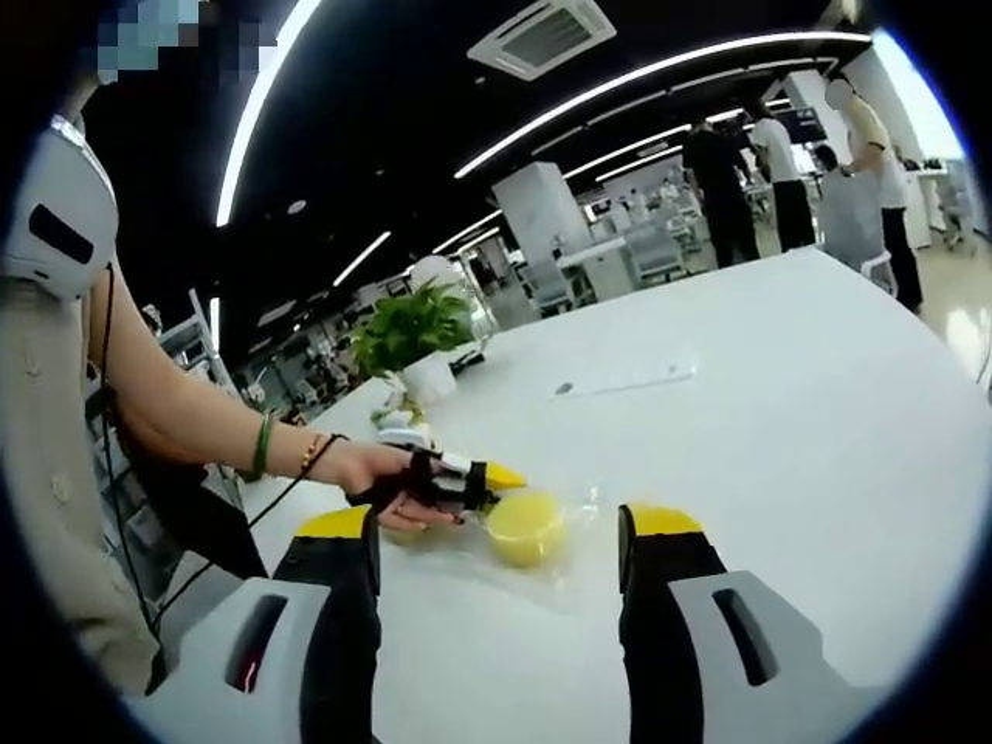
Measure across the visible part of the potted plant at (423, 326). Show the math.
Actual size ≈ 28.3 cm
Opposite edges: (397, 374), (445, 288)
Apparent size = √((445 − 397)² + (374 − 288)²) = 98 px
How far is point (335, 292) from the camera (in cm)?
543.5
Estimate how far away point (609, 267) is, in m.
3.011
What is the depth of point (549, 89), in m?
2.640
